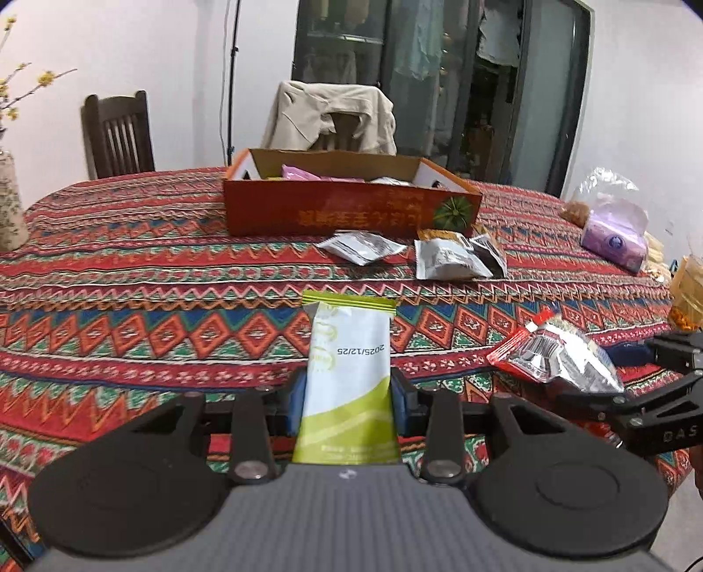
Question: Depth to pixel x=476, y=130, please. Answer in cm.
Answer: ~297.2 cm

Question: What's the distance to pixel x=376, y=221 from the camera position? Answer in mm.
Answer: ~391 mm

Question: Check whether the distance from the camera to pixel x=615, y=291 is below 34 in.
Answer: Yes

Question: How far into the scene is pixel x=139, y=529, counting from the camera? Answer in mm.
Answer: ~37 mm

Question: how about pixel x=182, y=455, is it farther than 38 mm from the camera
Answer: Yes

